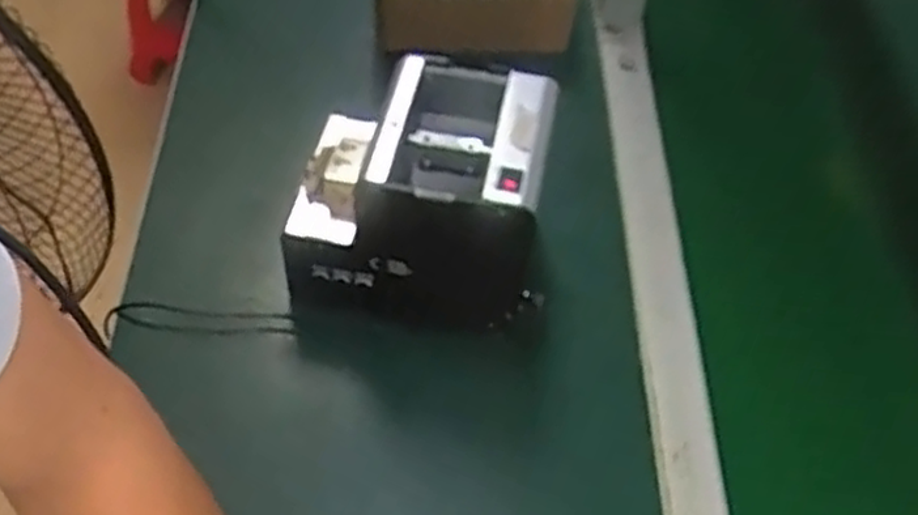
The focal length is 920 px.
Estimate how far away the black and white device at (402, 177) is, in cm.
67.2
